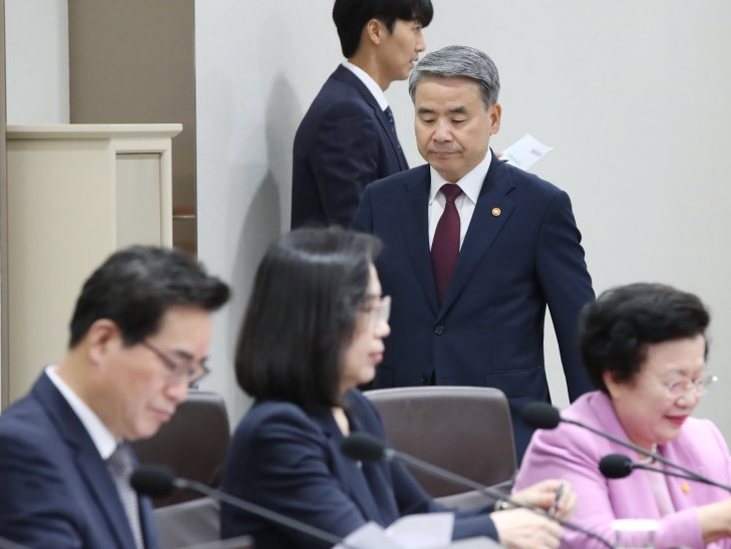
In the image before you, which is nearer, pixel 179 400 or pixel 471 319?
pixel 179 400

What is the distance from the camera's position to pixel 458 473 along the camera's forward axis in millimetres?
5980

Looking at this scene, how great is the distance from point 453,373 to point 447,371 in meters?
0.02

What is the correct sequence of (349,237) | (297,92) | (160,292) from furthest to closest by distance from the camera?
1. (297,92)
2. (349,237)
3. (160,292)

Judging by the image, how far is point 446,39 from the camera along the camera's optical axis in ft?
37.6

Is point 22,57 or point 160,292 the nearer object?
point 160,292

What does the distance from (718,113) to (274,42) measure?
12.8ft

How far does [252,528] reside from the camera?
14.5 feet

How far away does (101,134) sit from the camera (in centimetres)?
739

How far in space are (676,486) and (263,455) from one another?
45.1 inches

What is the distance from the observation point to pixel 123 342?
154 inches

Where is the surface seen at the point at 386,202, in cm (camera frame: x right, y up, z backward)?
(5, 18, -721)

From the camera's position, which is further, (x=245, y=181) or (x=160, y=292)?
(x=245, y=181)

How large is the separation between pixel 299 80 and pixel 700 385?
5.04m

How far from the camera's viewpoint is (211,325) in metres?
4.16

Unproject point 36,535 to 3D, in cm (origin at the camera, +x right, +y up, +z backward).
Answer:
(-42, -33, -359)

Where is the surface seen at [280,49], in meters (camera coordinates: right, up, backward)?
(-0.30, 0.78, -9.84)

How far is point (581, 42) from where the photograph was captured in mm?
12177

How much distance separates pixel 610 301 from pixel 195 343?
1.42 meters

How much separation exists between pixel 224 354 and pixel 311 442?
456 cm

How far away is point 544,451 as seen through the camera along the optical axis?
517cm

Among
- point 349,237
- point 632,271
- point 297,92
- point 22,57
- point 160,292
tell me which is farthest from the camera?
point 632,271

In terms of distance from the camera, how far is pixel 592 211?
1236 centimetres
